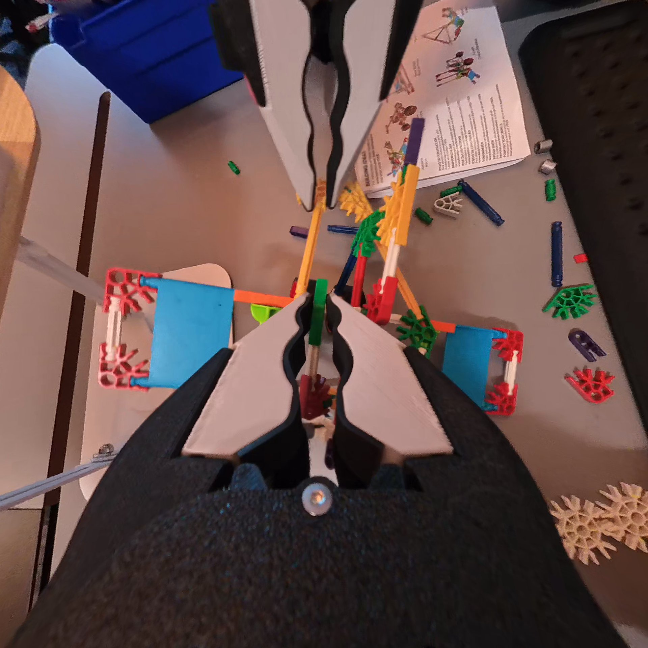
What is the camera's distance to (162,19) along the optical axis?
26.6cm

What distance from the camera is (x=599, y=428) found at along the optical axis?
19.2 cm

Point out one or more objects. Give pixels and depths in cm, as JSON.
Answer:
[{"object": "instruction booklet", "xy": [466, 102], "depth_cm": 24.8}, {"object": "blue bin", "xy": [147, 52], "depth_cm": 28.7}]

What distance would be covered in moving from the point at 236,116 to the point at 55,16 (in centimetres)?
17.6

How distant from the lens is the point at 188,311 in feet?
0.48

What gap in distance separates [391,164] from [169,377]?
25.7 cm

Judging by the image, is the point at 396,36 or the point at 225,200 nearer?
the point at 396,36

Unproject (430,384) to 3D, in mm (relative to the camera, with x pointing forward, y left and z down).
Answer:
(80, -31, 18)

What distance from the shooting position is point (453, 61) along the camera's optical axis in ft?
0.85

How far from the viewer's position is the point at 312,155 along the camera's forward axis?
0.16 metres

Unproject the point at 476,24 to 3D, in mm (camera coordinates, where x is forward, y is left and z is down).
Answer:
(258, -145, -285)

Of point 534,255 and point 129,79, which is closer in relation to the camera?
point 534,255

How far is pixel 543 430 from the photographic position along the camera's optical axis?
19.9 cm

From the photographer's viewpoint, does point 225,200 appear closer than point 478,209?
No

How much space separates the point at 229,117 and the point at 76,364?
1.108ft

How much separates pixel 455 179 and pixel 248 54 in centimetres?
20.7

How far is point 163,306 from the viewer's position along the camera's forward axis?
0.14 meters

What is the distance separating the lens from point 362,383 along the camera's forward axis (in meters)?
0.08
